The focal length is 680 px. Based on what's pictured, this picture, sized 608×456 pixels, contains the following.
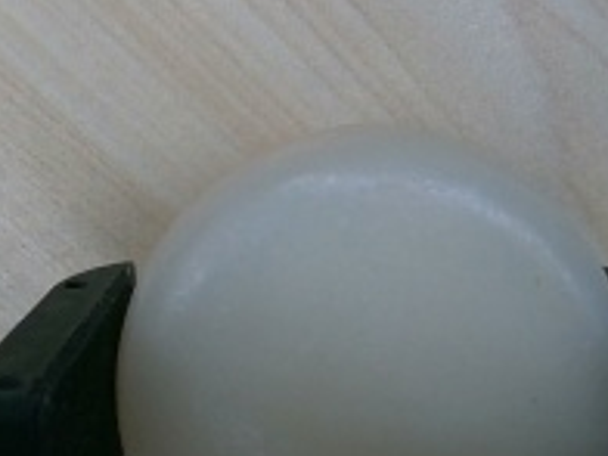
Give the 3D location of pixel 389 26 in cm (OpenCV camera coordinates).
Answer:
(1.5, -3.6, 12.4)

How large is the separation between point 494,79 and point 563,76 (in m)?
0.01

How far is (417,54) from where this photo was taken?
4.90 inches

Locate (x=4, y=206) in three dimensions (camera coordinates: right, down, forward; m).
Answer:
(-0.054, -0.004, 0.122)

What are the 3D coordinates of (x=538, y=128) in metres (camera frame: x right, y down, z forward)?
(0.044, -0.019, 0.128)

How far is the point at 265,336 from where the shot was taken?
0.07 meters

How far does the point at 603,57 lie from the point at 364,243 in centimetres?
7.9

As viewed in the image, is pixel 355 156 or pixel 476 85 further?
pixel 476 85

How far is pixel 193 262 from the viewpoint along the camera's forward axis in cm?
7.7

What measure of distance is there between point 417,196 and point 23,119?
7.8 centimetres

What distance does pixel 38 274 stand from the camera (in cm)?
12.4

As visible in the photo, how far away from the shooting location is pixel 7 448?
0.211ft

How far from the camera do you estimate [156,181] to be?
0.12 m

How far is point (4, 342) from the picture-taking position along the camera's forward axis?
0.07 metres

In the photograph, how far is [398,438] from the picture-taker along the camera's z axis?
0.248 feet

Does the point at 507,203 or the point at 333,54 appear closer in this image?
the point at 507,203

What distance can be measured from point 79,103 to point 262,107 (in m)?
0.03

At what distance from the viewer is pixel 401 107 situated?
126 mm

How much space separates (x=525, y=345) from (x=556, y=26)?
74mm

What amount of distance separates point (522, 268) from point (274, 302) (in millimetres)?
28
